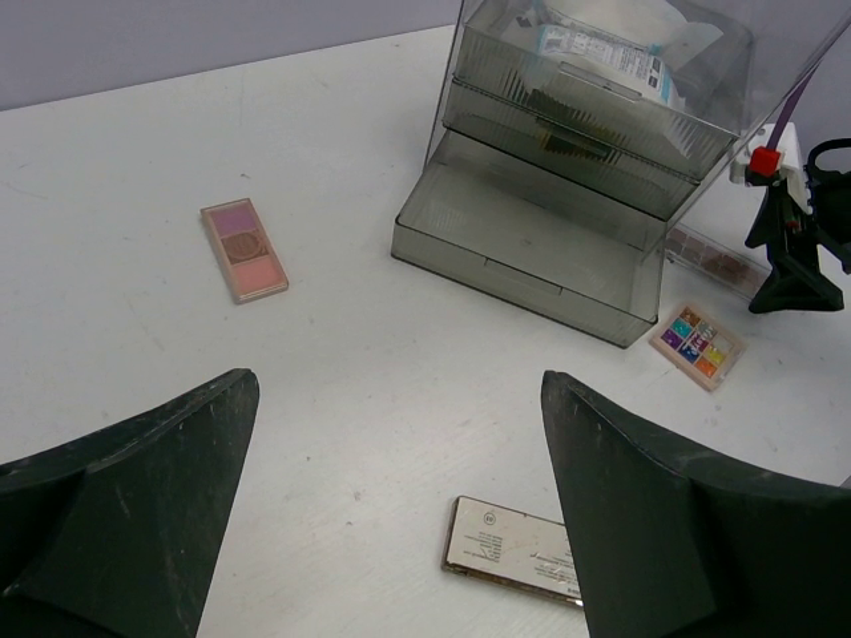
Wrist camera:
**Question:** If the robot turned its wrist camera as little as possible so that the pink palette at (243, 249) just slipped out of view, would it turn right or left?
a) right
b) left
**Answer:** a)

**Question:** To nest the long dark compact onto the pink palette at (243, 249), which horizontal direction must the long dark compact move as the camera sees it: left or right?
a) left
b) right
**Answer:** a)

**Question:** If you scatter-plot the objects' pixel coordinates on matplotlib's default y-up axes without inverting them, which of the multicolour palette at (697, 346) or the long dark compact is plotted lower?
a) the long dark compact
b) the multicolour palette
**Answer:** b)

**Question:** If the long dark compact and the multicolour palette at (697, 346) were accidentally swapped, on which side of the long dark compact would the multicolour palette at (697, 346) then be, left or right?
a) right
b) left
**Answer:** b)

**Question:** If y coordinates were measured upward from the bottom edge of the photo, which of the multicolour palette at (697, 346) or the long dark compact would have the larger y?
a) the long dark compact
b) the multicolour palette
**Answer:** b)

